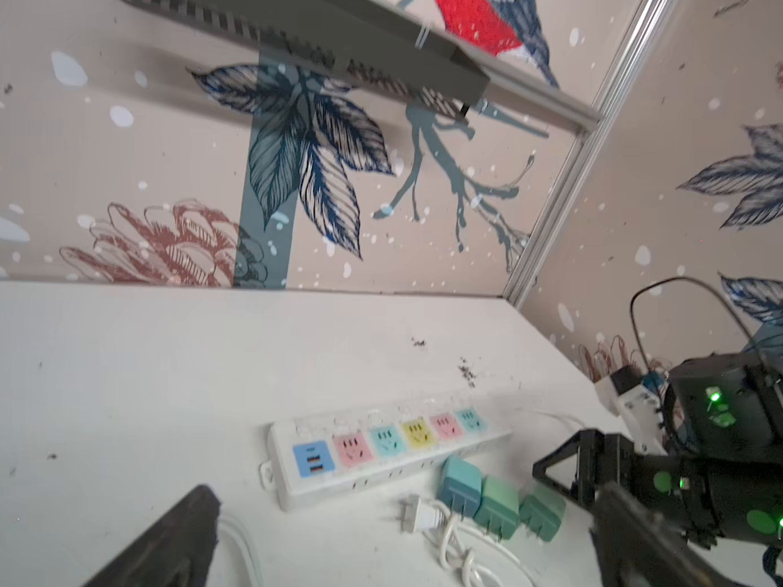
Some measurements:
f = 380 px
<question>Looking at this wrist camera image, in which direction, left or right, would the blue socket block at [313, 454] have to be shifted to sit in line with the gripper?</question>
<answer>right</answer>
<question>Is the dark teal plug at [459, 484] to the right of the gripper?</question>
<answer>yes</answer>
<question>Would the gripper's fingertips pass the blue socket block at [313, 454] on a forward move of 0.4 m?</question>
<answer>yes</answer>
